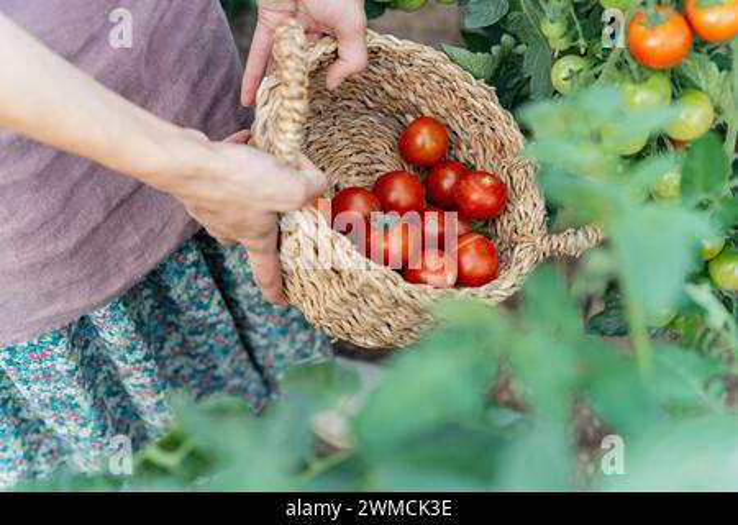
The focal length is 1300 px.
Of the basket handle at <289, 92> and the spot at pixel <445, 348>, the lower depth value goes to the spot at pixel <445, 348>.
In the comparison between the spot at pixel <17, 61> and the unripe green tomato at <691, 117>, the closer to the camera is the spot at pixel <17, 61>.
In the comparison between the spot at pixel <337, 302> and the spot at pixel <417, 95>, the closer to the camera is the spot at pixel <337, 302>.
The z-distance from the camera to the ripe red tomato at <660, 40> is 1105 millimetres.
The distance of the basket handle at <289, 92> from the ripe red tomato at <660, 40> is about 319 millimetres.
distance from the spot at pixel <445, 348> to the unripe green tomato at <691, 117> is roughly 511 millimetres
